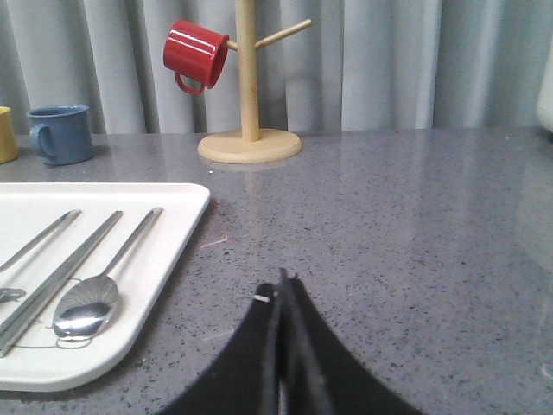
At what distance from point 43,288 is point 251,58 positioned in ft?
1.269

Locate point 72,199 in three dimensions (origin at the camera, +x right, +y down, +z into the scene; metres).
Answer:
(-0.211, 0.002, 0.449)

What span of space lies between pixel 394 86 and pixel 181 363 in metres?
0.571

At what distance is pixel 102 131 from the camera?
725 mm

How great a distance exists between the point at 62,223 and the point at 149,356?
211mm

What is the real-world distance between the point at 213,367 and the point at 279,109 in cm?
65.1

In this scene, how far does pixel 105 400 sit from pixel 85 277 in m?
0.122

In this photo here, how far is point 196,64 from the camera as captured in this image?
543mm

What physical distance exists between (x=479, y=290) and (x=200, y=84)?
47.6cm

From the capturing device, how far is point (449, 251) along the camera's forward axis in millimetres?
331

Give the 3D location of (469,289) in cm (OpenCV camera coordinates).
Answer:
(13.0, 6.1, 28.4)

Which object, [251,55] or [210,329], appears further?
[251,55]

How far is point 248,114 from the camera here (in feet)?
1.956

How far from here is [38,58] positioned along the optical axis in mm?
668

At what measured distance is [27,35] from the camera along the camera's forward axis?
65.4 cm

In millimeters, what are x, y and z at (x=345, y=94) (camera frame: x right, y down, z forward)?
(113, -162, 673)

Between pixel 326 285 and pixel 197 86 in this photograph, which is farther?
pixel 197 86

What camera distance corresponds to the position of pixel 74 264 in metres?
0.322

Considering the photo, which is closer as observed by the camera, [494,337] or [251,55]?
[494,337]

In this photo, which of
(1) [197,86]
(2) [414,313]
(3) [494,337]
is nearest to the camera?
(3) [494,337]

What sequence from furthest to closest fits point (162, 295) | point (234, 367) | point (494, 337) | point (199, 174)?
point (199, 174)
point (162, 295)
point (494, 337)
point (234, 367)

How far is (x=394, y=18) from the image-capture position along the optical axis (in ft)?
2.074

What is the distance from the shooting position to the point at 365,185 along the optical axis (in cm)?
46.7
